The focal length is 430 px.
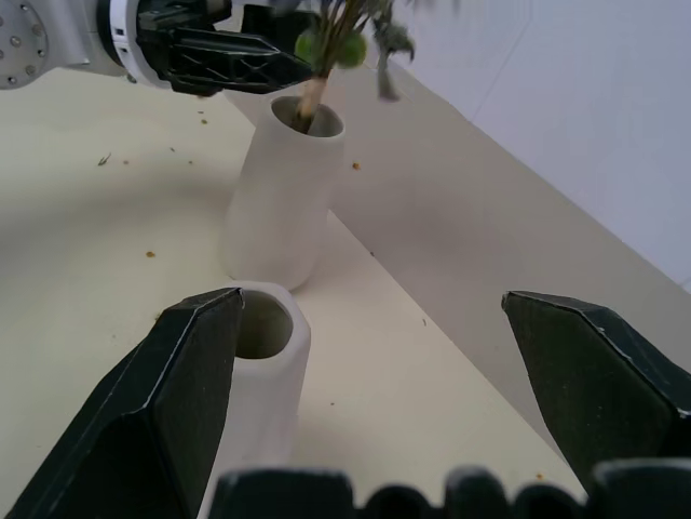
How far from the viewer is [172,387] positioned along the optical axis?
0.207 ft

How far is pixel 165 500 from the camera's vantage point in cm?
6.3

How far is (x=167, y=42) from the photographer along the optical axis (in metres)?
0.227

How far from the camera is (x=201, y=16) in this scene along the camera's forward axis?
236 millimetres

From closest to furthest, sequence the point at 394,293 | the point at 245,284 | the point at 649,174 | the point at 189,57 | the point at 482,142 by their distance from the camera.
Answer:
the point at 245,284 → the point at 189,57 → the point at 394,293 → the point at 649,174 → the point at 482,142

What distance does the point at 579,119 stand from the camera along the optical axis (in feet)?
1.896

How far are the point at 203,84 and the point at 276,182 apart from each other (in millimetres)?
72

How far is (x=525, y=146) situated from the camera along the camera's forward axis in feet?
2.105

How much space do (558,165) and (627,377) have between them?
0.635m

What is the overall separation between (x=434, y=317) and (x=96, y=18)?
1.096 ft

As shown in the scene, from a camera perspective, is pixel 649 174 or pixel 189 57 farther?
pixel 649 174

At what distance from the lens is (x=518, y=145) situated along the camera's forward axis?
25.55 inches

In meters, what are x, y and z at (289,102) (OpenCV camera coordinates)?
(-0.035, -0.105, 0.285)

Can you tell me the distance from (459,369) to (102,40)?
34.6 centimetres

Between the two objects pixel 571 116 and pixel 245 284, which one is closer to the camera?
pixel 245 284

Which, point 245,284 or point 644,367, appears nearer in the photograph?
point 644,367

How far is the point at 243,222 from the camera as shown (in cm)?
31.1

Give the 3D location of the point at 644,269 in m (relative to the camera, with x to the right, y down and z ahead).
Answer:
(0.418, 0.016, 0.585)

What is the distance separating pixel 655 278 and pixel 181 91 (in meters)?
0.631

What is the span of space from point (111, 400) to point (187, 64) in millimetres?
217

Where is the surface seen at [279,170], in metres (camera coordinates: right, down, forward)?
(-0.040, -0.056, 0.273)

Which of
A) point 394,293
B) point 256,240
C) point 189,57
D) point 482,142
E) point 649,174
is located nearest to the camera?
point 189,57

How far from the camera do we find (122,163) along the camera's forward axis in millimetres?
389
